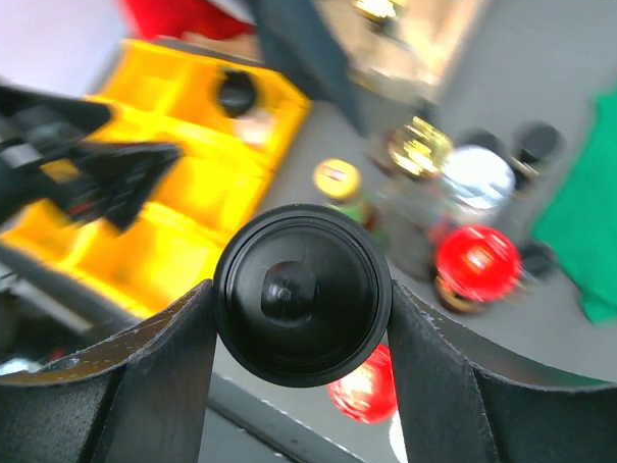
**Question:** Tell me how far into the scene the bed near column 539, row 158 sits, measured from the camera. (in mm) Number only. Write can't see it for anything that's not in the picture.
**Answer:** can't see it

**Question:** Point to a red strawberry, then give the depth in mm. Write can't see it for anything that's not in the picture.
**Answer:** can't see it

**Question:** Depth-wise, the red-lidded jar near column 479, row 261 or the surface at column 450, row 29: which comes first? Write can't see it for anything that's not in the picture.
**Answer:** red-lidded jar near column 479, row 261

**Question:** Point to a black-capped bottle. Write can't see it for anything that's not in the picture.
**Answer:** column 295, row 245

